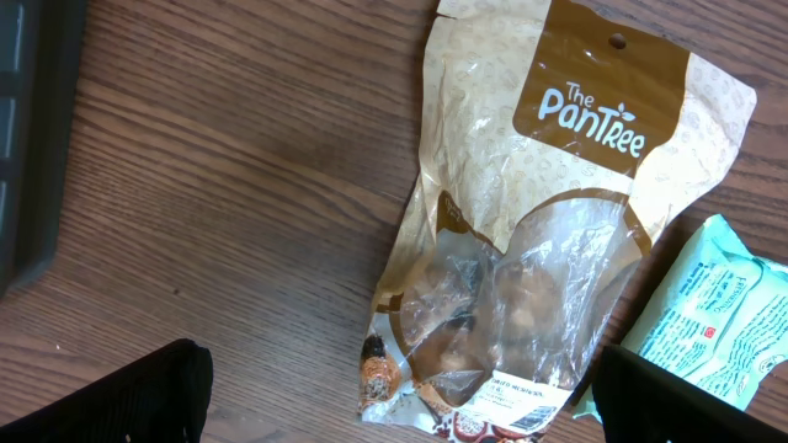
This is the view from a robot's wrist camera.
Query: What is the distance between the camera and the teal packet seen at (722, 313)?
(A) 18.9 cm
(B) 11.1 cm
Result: (A)
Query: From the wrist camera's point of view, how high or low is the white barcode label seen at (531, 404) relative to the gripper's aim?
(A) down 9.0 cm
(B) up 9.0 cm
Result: (A)
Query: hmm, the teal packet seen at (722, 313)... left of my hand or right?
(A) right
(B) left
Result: (A)
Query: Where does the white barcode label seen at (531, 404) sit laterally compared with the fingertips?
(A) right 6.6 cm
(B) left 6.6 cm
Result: (A)
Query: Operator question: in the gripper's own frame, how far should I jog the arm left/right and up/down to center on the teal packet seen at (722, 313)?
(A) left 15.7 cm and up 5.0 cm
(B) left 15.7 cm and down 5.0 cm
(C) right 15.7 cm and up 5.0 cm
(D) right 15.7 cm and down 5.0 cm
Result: (D)
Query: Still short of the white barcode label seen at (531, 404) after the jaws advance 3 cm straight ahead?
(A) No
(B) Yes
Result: (B)
